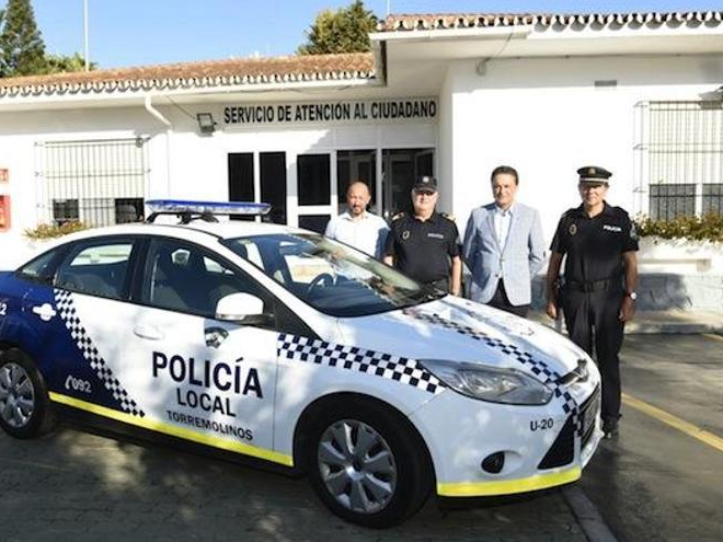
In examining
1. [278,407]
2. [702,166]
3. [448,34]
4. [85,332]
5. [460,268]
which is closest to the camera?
[278,407]

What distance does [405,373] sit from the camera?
349 cm

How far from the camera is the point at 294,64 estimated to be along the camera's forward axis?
552 inches

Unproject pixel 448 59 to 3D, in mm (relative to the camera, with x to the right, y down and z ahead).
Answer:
(1100, -2678, 9987)

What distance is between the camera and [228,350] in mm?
3928

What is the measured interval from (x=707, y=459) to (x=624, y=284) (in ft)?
3.85

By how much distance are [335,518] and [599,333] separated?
2.32 metres

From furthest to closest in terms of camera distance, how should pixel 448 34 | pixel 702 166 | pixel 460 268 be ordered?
pixel 702 166, pixel 448 34, pixel 460 268

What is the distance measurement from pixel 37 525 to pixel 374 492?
1607 millimetres

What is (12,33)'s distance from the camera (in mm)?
41932

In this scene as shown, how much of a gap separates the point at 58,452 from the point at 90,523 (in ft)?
3.82

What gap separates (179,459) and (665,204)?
26.8ft

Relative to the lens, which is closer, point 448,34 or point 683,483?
point 683,483

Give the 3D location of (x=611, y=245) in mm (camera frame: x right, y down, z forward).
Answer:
(1611, -163, 5130)

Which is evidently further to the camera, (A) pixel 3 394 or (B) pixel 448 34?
(B) pixel 448 34

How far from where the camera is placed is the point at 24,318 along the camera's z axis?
4.80 metres

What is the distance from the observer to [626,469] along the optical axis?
4606mm

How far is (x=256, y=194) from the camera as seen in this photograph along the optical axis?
12564mm

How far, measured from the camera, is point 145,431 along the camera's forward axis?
428 centimetres

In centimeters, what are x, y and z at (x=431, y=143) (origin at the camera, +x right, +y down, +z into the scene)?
(108, -198, 1225)

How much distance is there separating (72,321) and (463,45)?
20.7 ft

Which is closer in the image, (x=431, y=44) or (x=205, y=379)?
(x=205, y=379)

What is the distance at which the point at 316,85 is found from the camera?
11427 millimetres
